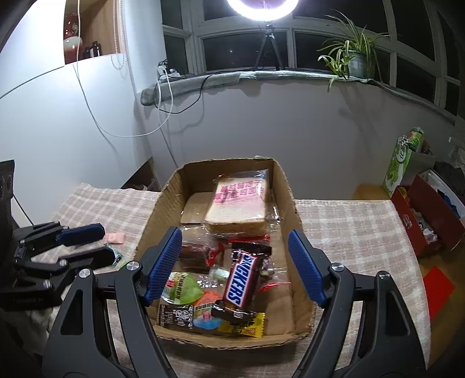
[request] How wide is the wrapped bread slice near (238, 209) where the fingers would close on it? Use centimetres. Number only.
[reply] 7.8
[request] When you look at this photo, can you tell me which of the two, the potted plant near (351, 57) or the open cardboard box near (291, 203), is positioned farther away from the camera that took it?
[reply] potted plant
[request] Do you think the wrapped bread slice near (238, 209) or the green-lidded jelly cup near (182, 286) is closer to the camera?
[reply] green-lidded jelly cup
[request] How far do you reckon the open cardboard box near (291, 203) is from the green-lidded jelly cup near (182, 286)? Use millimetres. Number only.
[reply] 154
